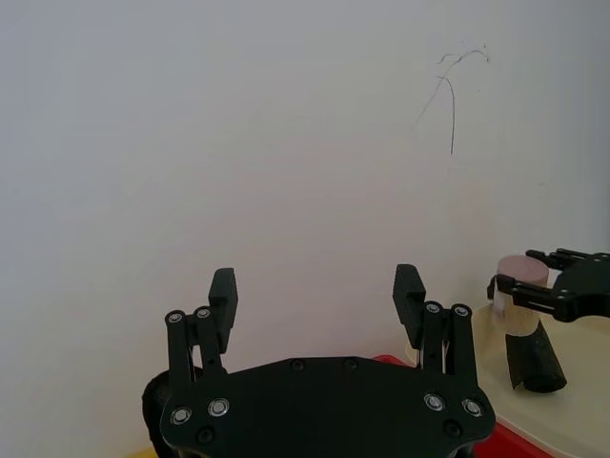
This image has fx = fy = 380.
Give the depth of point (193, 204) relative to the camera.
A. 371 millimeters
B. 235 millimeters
A.
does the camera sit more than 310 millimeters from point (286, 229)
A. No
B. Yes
B.
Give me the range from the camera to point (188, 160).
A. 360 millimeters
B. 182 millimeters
A.
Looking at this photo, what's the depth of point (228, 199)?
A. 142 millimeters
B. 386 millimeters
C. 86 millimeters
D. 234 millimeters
B.
